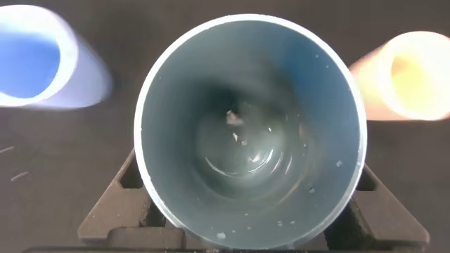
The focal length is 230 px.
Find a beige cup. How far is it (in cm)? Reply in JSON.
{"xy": [408, 74], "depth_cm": 23.3}
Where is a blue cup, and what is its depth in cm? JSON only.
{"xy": [42, 67], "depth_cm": 22.3}
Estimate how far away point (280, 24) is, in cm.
7.9
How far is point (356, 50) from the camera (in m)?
0.310
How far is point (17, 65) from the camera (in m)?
0.198
